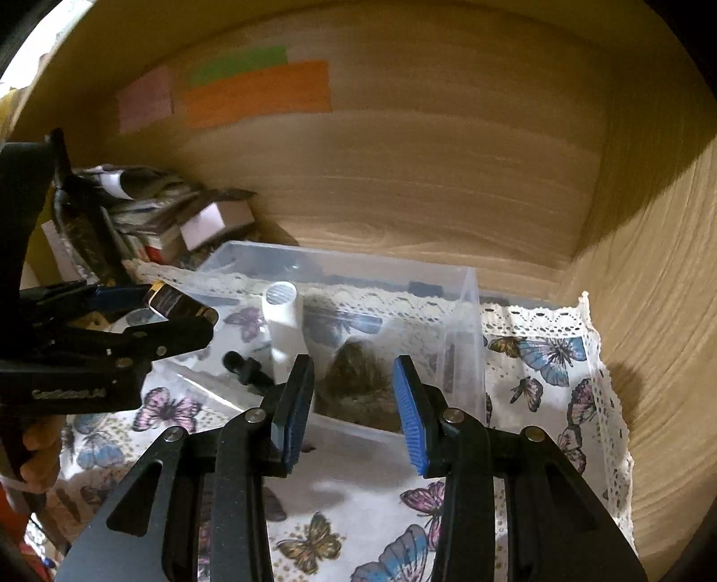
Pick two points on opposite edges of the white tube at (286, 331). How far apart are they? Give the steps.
Actual size ≈ 3.0 cm
Edges: (269, 334), (301, 329)
Size in pixels = sqrt((301 - 269)^2 + (334 - 329)^2) = 32 px
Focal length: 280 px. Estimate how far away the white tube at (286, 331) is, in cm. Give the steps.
Distance = focal length * actual size / size in pixels = 280 * 3.0 / 32 = 26.2 cm
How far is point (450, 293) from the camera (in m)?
0.262
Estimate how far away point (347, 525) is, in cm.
13.9
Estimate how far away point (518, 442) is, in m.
0.064
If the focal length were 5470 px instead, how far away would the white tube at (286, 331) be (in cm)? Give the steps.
Distance = focal length * actual size / size in pixels = 5470 * 3.0 / 32 = 512.8 cm
